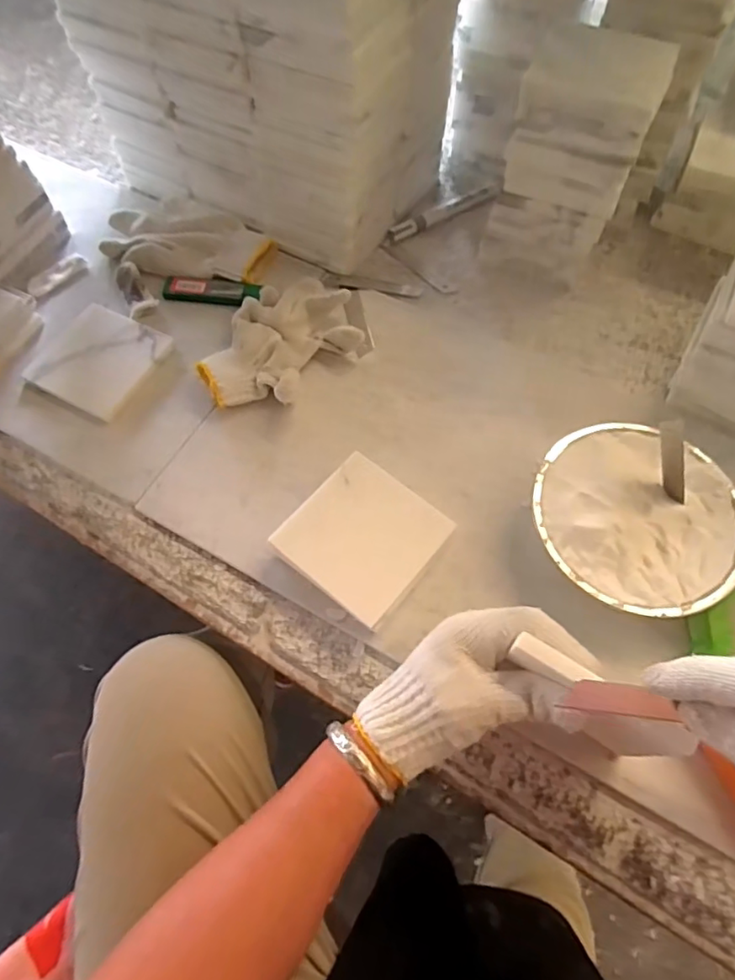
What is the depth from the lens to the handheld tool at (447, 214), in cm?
62.1
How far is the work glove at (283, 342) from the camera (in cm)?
52.0
